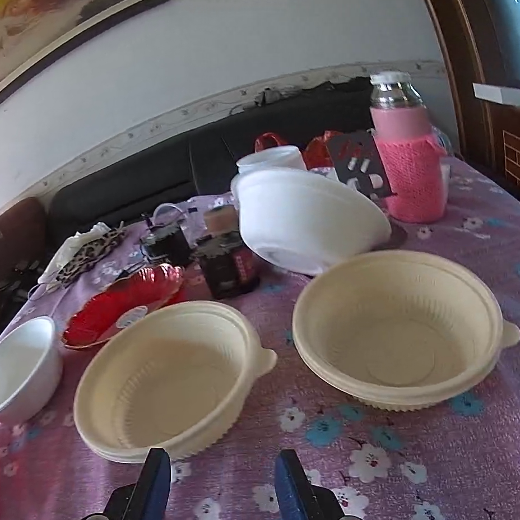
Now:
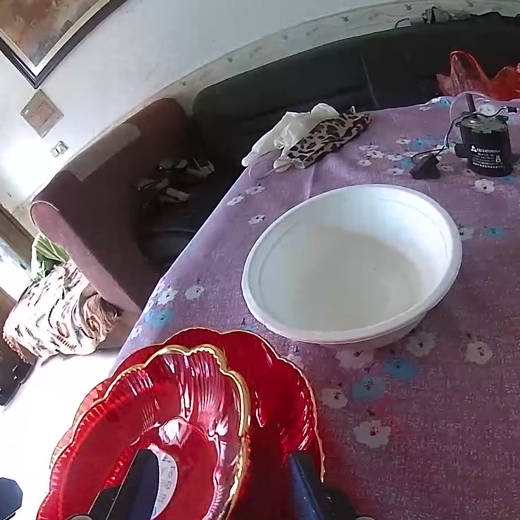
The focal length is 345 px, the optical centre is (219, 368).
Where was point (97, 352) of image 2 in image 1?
out of view
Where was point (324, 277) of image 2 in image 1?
[21, 380]
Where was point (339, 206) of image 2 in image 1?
[27, 334]
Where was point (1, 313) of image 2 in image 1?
out of view
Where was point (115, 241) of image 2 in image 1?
out of view
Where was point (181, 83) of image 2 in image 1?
[43, 183]
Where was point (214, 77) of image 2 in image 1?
[70, 177]
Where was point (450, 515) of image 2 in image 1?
[28, 508]
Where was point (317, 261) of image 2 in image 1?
[18, 371]
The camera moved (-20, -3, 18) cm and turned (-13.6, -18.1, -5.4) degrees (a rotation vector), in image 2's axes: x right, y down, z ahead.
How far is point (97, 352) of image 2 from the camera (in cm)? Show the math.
In image 1: out of view, so can't triangulate
Depth by eye ~ 199.9 cm
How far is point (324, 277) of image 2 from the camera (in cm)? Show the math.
In image 1: (21, 380)
Lens distortion: too large to triangulate
Depth by eye ~ 25.7 cm
